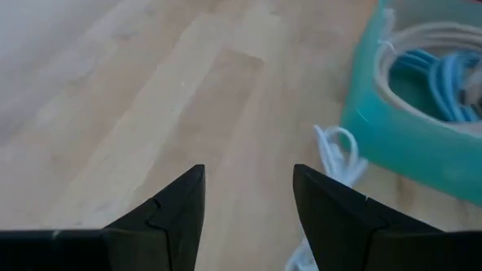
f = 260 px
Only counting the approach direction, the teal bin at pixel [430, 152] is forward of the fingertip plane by 7.8 centimetres.
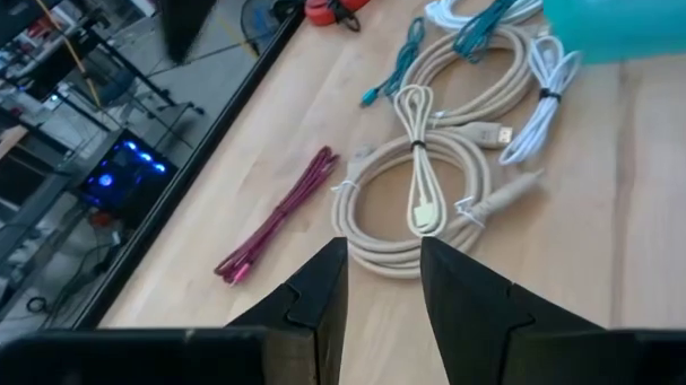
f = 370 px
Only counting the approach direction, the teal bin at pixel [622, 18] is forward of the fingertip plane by 17.8 centimetres.
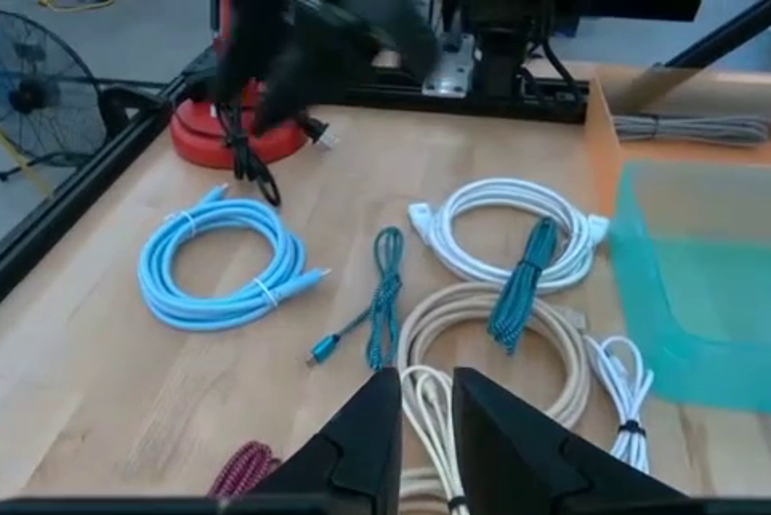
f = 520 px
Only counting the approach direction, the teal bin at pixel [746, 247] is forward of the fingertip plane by 31.8 centimetres.
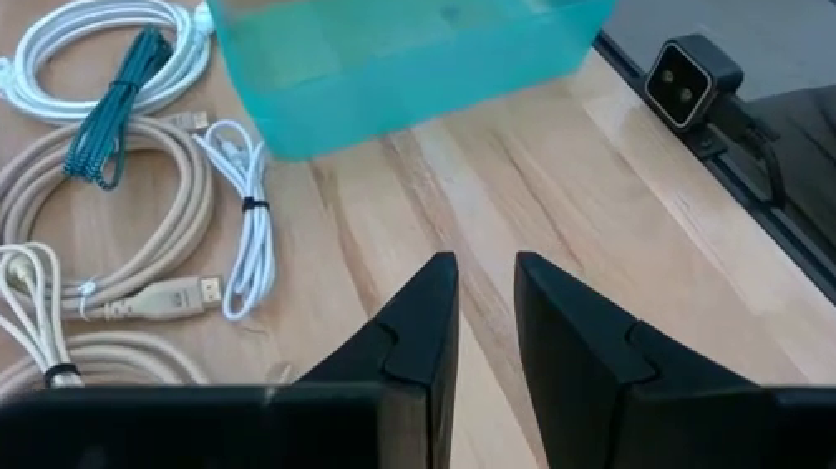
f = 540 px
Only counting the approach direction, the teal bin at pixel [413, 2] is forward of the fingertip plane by 37.1 centimetres.
